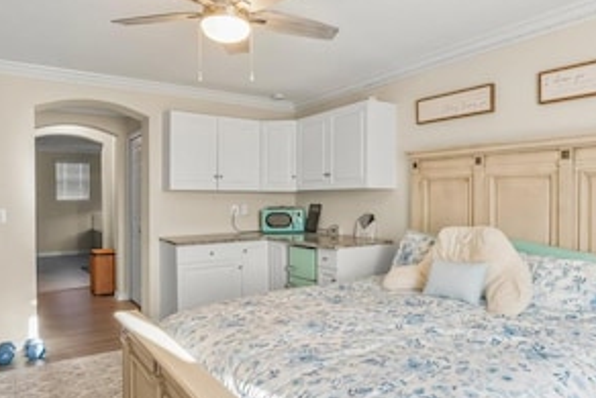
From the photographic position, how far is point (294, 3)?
299cm

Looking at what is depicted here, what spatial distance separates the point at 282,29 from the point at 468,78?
1.69 m

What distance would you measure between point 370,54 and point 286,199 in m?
2.45

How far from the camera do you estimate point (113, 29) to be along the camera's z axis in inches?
142

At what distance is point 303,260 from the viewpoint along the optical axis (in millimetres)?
4513

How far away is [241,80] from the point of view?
4.94m

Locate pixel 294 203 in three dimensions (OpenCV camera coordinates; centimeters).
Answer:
(3, 7, 590)

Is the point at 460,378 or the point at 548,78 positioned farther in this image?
the point at 548,78

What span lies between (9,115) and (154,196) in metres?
1.36

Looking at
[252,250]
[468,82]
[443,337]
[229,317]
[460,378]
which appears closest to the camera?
[460,378]

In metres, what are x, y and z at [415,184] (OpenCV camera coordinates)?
(1.02, -0.11, 4.02)

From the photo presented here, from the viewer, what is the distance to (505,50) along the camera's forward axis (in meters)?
3.33

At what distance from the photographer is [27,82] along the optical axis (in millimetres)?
4712

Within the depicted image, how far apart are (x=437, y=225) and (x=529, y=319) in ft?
5.43

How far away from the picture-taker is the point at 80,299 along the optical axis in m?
7.11

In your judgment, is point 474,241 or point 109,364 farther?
point 109,364

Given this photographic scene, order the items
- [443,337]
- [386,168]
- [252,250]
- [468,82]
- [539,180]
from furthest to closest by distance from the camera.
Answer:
[252,250]
[386,168]
[468,82]
[539,180]
[443,337]

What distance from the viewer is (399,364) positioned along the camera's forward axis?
5.41ft

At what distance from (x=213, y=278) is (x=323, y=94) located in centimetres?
223

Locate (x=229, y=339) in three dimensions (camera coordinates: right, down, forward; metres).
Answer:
(-0.26, 0.59, 2.08)

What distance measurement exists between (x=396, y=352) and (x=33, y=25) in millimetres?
3223

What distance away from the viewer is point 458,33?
3375 millimetres

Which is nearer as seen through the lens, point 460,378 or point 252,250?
point 460,378
